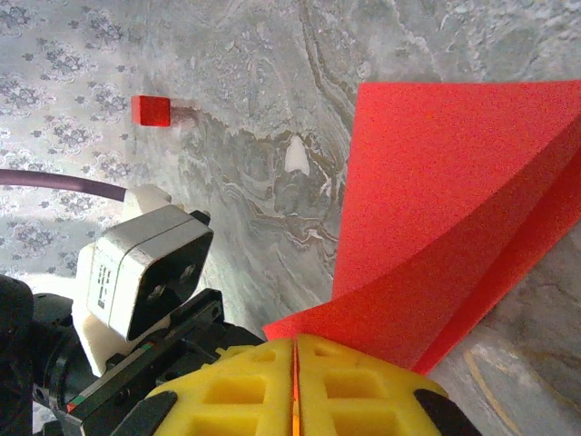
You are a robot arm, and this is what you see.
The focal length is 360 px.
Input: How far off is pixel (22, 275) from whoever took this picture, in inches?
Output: 23.5 in
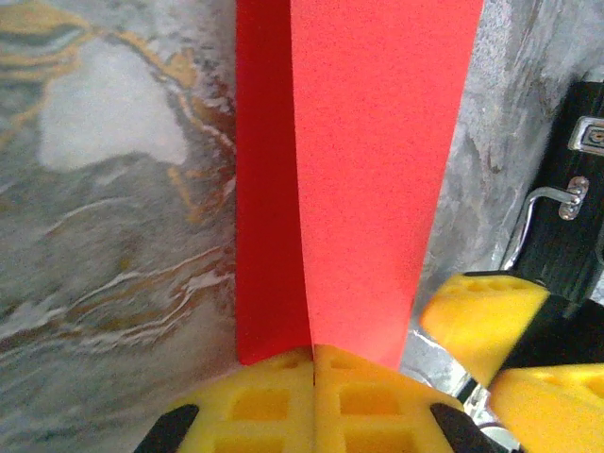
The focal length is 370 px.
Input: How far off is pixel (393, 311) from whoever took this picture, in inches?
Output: 6.2 in
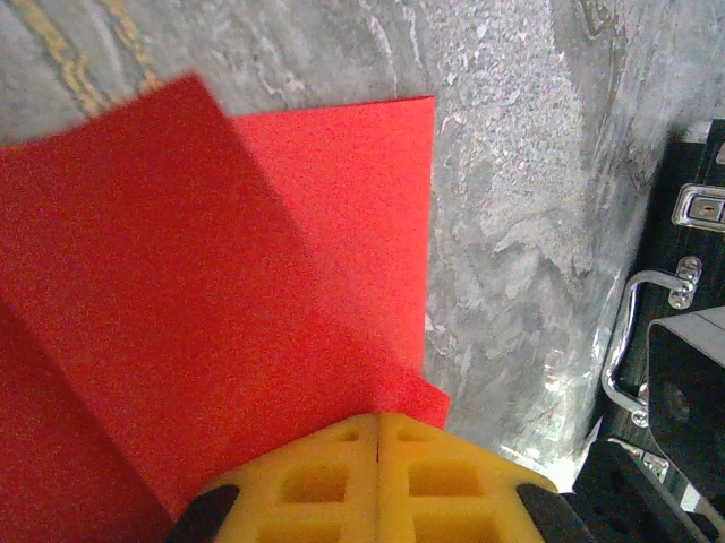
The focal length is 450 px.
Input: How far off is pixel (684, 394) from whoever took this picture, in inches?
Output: 4.3 in
